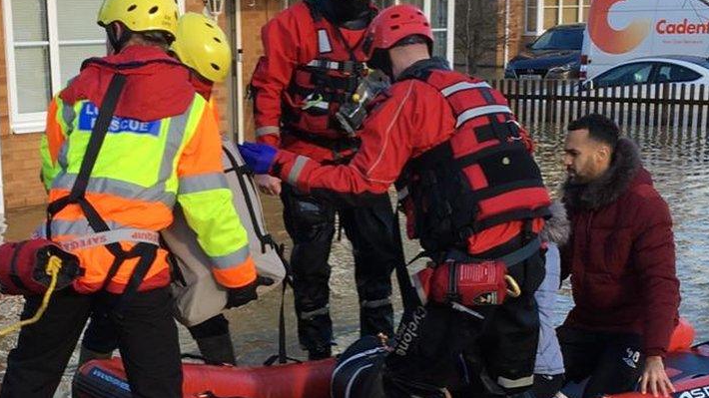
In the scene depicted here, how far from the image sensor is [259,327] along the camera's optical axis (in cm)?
691

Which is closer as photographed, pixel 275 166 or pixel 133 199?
pixel 133 199

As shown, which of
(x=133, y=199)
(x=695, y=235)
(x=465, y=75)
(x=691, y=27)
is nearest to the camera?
(x=133, y=199)

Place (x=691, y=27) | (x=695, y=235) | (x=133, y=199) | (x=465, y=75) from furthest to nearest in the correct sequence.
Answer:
(x=691, y=27) > (x=695, y=235) > (x=465, y=75) > (x=133, y=199)

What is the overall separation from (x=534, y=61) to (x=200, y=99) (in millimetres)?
24584

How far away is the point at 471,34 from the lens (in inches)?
1254

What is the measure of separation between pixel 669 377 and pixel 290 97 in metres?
2.37

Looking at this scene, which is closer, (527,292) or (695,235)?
(527,292)

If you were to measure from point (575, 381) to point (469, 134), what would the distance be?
6.43ft

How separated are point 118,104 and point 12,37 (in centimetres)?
730

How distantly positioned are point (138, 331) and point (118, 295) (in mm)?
157

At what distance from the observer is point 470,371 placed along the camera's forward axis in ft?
14.9

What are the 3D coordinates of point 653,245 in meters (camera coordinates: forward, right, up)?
(5.09, 1.36, -0.21)

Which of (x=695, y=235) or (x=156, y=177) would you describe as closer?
(x=156, y=177)

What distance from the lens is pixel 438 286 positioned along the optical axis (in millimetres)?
4179

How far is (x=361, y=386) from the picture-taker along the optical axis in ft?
16.0

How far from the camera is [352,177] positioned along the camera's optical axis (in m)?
4.36

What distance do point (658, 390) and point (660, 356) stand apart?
18 centimetres

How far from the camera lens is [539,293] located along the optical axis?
16.2 ft

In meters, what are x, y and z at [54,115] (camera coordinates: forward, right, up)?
(3.98, -1.09, 0.31)

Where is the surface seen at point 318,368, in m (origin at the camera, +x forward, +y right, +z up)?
(5.11, -0.17, -0.79)

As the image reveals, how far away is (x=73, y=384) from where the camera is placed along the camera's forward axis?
482cm

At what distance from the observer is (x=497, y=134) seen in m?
4.22
